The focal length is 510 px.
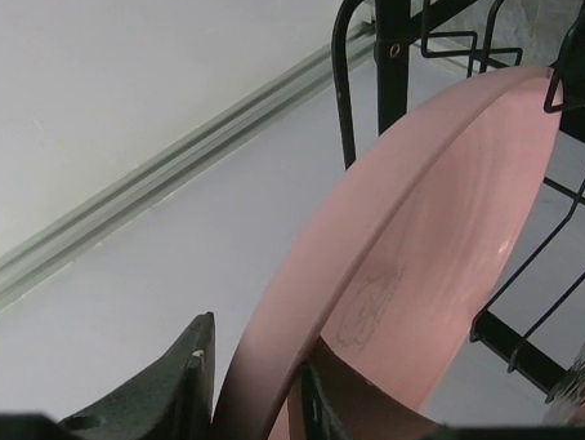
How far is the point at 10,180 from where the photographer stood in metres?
0.442

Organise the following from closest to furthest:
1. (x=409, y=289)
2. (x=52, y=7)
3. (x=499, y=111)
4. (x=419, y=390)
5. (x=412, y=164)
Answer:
(x=412, y=164) < (x=499, y=111) < (x=409, y=289) < (x=419, y=390) < (x=52, y=7)

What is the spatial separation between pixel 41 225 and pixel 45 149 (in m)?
0.085

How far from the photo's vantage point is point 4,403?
0.413 meters

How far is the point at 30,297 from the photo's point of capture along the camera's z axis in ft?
1.569

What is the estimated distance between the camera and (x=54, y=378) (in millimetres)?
422

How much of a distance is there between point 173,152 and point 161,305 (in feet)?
0.558

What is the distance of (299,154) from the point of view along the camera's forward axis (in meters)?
0.547

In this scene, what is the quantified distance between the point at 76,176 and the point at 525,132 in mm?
425

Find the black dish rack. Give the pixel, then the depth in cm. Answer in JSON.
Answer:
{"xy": [392, 21], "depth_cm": 20.2}

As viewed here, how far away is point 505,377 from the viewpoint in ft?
1.250

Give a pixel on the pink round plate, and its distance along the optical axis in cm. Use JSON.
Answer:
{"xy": [443, 229], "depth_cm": 19.6}

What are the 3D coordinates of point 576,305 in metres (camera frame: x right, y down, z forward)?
(0.223, 0.067, 0.406)

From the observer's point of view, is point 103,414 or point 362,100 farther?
point 362,100

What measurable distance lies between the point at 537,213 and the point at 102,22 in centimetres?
40.8

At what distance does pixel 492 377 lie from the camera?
382mm

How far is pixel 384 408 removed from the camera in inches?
3.03

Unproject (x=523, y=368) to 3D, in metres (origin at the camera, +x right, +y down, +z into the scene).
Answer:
(0.122, 0.079, 0.270)

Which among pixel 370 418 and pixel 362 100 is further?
pixel 362 100
